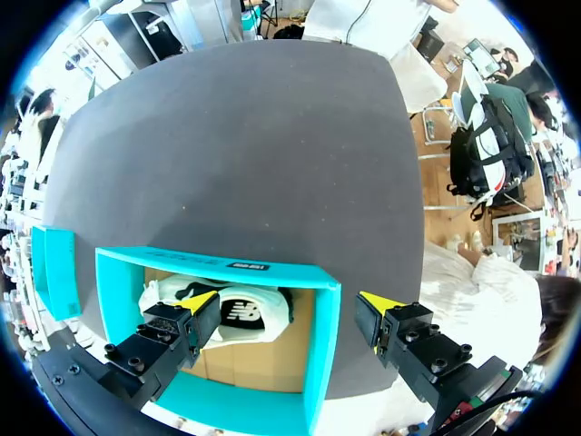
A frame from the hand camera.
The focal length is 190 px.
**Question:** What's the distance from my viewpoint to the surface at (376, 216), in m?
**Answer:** 0.338 metres

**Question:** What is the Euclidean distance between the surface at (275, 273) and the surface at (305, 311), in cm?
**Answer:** 14.4 centimetres

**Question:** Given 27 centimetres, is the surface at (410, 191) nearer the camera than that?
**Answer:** no

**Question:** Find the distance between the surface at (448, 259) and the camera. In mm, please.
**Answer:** 544 millimetres

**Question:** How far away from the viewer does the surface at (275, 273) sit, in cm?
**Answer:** 22.3 centimetres

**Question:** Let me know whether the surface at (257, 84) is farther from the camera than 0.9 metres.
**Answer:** no

